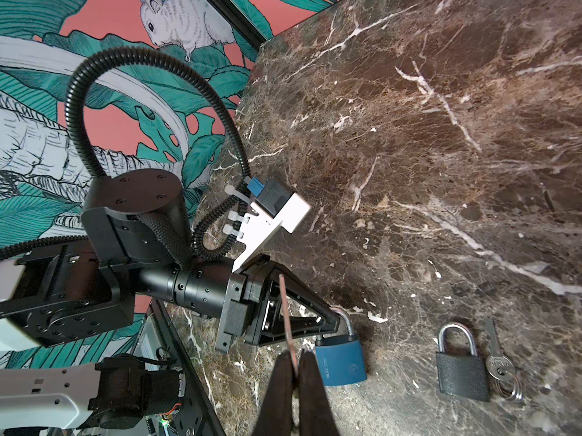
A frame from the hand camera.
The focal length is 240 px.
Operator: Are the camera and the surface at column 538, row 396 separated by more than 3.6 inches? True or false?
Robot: true
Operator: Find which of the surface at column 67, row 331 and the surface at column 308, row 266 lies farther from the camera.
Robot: the surface at column 308, row 266
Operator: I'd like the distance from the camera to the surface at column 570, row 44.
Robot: 8.3 inches
